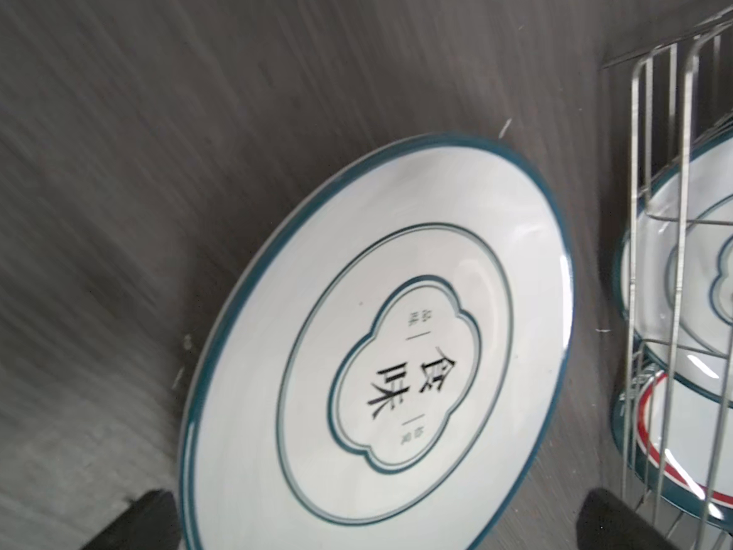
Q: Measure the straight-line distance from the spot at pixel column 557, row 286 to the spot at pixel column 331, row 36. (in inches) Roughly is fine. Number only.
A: 6
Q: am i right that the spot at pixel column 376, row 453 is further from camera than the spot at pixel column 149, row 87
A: Yep.
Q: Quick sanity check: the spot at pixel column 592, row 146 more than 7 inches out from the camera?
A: Yep.
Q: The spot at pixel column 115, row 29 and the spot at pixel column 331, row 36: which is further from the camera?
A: spot at pixel column 331, row 36
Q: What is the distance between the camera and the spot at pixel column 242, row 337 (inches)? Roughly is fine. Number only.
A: 5
